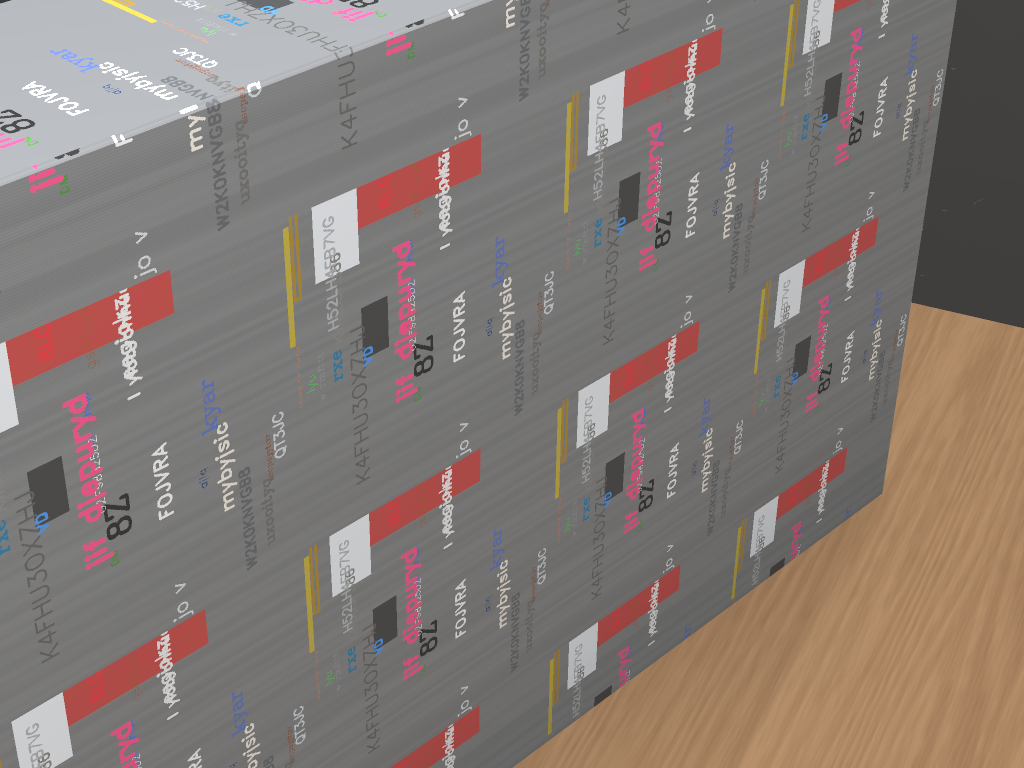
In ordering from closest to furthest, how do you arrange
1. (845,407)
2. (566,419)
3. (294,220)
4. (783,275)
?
1. (294,220)
2. (566,419)
3. (783,275)
4. (845,407)

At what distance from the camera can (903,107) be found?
0.436 metres

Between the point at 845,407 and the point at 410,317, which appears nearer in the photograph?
the point at 410,317

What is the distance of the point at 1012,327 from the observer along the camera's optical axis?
1.931ft

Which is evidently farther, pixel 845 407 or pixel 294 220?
pixel 845 407

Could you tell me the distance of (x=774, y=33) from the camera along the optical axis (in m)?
0.383

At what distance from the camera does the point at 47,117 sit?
27.4 centimetres

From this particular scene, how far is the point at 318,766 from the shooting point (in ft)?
1.207

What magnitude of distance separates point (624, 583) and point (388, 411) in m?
0.109

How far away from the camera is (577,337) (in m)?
0.375

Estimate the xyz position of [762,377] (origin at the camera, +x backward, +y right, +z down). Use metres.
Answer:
(-0.437, 0.059, -0.002)

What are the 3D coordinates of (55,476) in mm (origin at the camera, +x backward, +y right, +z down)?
(-286, -70, 14)

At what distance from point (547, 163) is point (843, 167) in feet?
0.351

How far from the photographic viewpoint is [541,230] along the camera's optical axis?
1.155ft

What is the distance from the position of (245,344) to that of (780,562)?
0.714ft

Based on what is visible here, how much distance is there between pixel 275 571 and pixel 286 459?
23 millimetres

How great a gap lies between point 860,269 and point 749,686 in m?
0.105

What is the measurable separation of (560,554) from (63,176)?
0.170 metres

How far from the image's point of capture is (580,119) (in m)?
0.347

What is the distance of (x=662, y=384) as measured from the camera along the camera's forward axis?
1.331ft

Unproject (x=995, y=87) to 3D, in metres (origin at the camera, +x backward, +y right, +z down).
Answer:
(-0.811, 0.211, -0.129)

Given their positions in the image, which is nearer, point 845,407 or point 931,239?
point 845,407

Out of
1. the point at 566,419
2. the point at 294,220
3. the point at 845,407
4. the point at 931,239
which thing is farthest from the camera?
the point at 931,239
